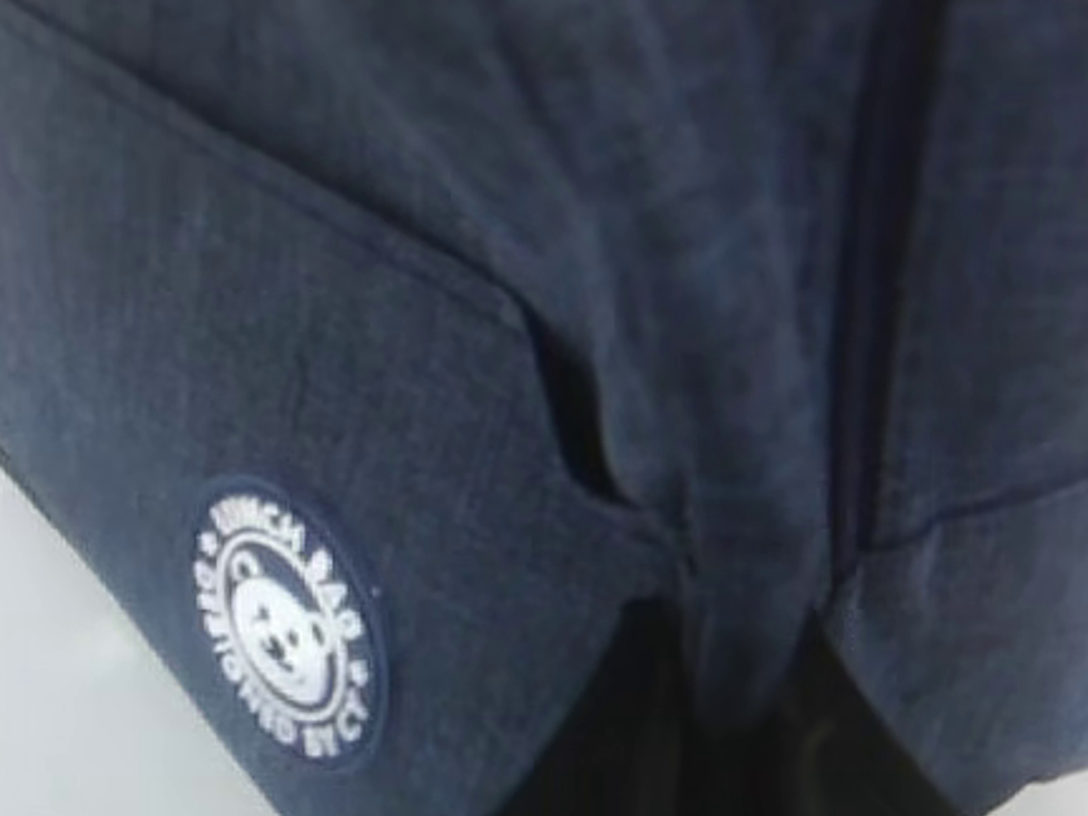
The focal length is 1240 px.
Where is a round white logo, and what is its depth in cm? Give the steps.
Position in the image: (288, 620)
Endpoints: (209, 504), (367, 741)
Span in pixels = sqrt((367 - 209)**2 + (741 - 504)**2) = 285 px
Physical span ~ 3.4 cm
Depth = focal length * physical span / span in pixels = 1240 * 3.4 / 285 = 14.8 cm
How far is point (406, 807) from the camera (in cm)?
14.5
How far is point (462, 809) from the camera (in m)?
0.136
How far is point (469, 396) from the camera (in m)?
0.115
